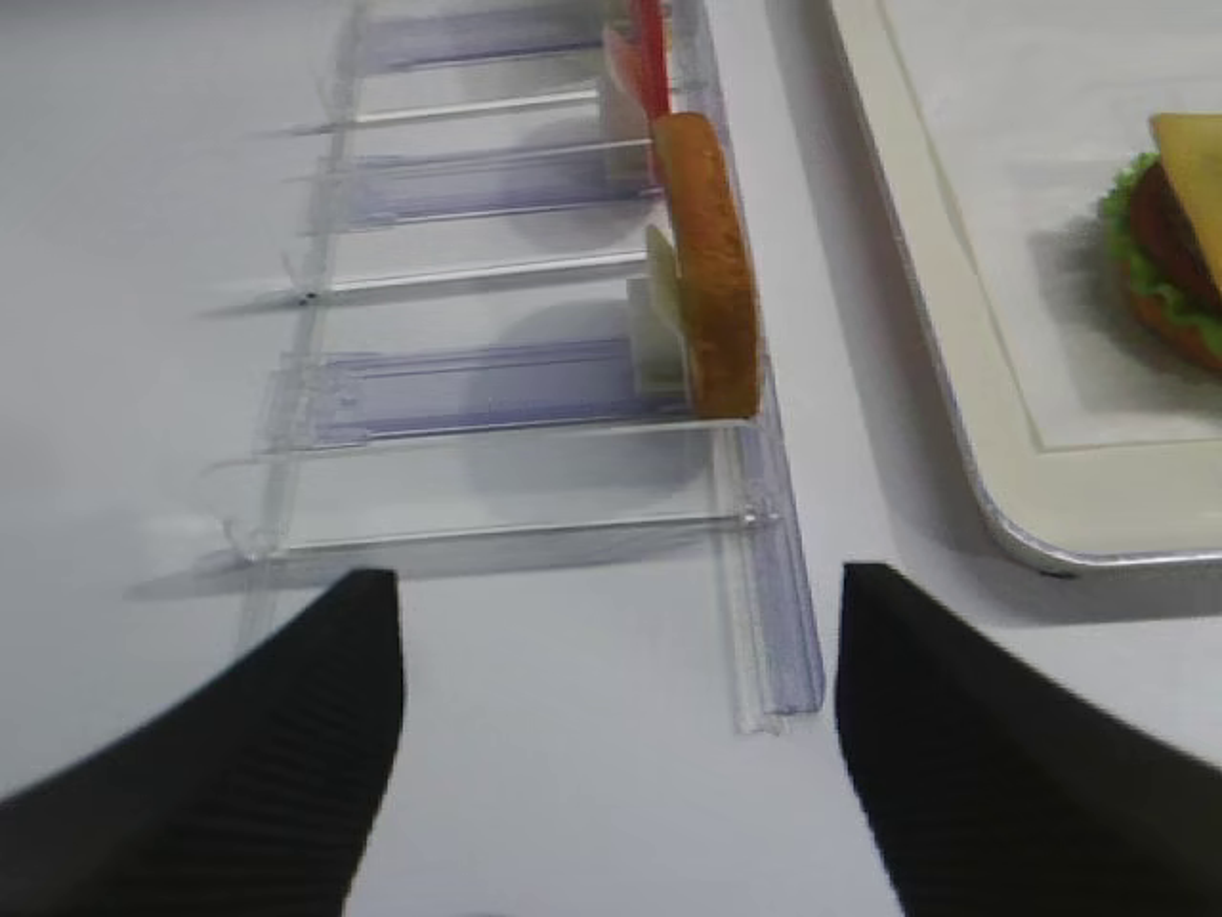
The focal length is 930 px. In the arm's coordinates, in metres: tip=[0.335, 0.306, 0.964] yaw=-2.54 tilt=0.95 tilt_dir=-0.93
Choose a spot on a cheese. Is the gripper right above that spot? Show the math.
Cheese: at (1190, 138)
Where the gripper would land: (647, 842)
Error right in the image ≈ 0.192 m
Error up in the image ≈ 0.211 m
Image right, in the arm's axes = (cos(yaw), sin(yaw)) = (cos(-2.54), sin(-2.54)) = (-0.824, -0.566)
Image up, in the arm's axes = (-sin(yaw), cos(yaw)) = (0.566, -0.824)
Move = error right * image right + error up * image up = 0.192 * (-0.824, -0.566) + 0.211 * (0.566, -0.824) = (-0.039, -0.283) m
Target = tip + move = (0.335, 0.306) + (-0.039, -0.283) = (0.296, 0.023) m
Distance to move = sqrt((-0.039)^2 + (-0.283)^2) = 0.286 m
Lined up (within 0.02 m)? 0.286 >= 0.02, so no
